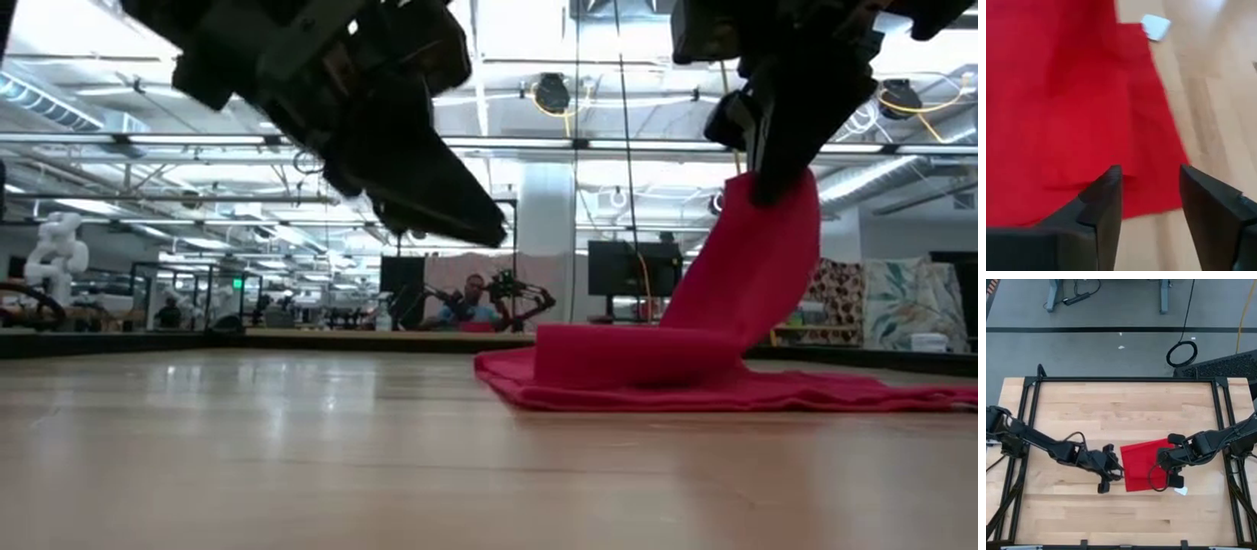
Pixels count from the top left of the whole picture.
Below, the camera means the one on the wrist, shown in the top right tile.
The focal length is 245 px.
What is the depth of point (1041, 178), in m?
0.183
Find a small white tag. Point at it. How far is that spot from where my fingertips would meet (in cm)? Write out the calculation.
Where the fingertips would meet: pixel (1150, 180), depth ≈ 11.0 cm
Small white tag: pixel (1154, 27), depth ≈ 30.3 cm
Forward = object depth - fingertip depth = 30.3 - 11.0 = 19.3 cm
Right of the fingertips ≈ 2.3 cm
Down from the fingertips ≈ -15.7 cm
Straight-line distance = √(forward² + right² + down²) = √(19.3² + 2.3² + (-15.7)²) = 25.0 cm
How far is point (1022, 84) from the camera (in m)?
0.225
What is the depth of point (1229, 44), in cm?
30.4
